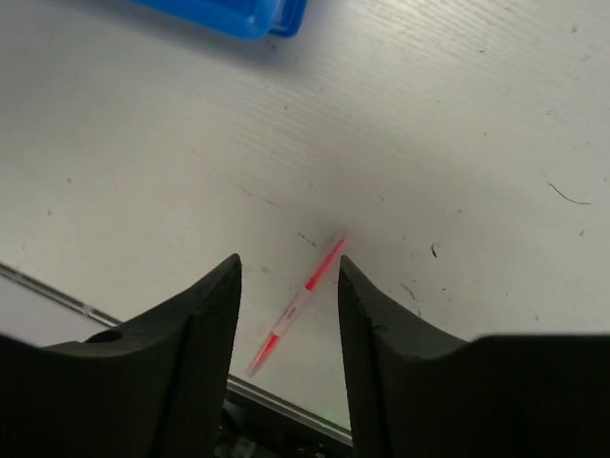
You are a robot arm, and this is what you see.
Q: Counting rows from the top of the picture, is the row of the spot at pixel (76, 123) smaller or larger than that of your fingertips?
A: smaller
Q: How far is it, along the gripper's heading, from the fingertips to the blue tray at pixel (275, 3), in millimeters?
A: 79 mm
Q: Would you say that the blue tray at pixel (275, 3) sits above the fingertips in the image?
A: yes
